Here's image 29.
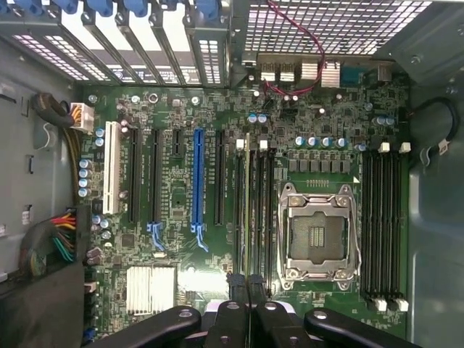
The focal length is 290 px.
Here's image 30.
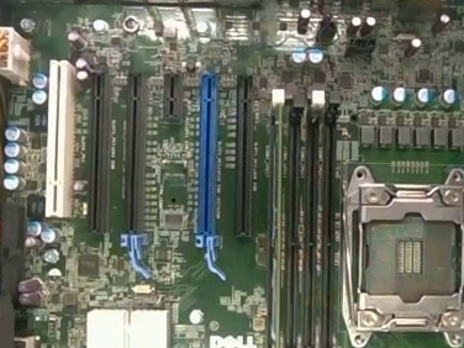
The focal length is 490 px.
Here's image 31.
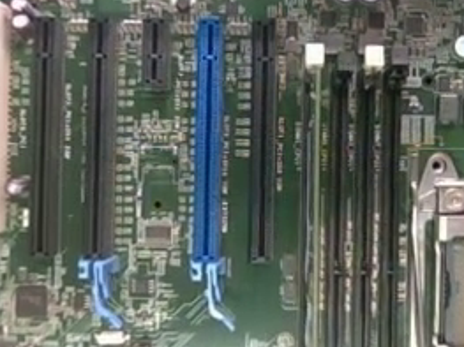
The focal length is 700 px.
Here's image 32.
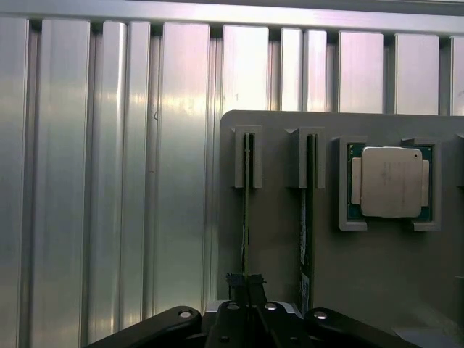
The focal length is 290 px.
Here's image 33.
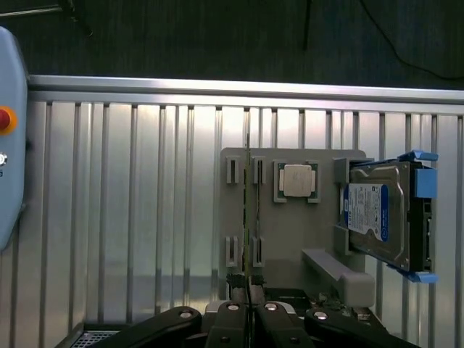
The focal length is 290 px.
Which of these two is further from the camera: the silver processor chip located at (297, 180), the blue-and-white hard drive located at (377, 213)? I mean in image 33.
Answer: The silver processor chip.
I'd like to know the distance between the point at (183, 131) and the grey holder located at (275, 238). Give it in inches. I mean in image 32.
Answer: 3.6 inches.
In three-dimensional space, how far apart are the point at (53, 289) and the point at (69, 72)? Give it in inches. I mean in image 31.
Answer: 3.3 inches.
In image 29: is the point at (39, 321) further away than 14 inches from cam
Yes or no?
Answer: No.
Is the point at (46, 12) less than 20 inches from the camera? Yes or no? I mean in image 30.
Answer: Yes.
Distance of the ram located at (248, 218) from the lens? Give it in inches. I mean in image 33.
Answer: 15.6 inches.
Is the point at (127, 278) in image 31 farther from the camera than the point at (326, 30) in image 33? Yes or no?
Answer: No.
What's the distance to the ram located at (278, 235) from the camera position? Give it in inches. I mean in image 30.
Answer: 10.9 inches.
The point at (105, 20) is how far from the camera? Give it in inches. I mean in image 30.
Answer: 11.7 inches.
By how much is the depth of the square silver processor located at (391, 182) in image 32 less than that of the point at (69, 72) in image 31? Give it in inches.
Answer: 4.0 inches.
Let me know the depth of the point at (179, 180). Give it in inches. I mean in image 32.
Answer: 7.4 inches.
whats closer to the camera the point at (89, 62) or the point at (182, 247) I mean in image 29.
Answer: The point at (89, 62).
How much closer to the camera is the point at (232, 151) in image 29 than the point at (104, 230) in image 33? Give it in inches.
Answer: 4.8 inches.
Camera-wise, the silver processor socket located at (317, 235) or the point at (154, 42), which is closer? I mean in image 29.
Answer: The point at (154, 42).
